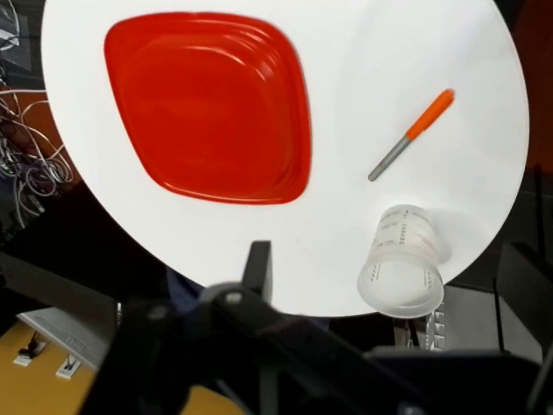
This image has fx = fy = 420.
Seen from the camera, the point at x=337, y=78 lies at a depth of 17.9 inches.
Seen from the camera, the point at x=386, y=280 lies at a depth of 20.0 inches.
Seen from the camera, the point at x=550, y=185 lies at a depth of 47.9 inches.
The point at x=438, y=342 is at a depth of 56.3 inches.
Of the point at x=101, y=163 and the point at x=450, y=248, the lower depth value goes to the point at x=450, y=248.
The camera is separated from the point at x=451, y=120 by 17.6 inches.
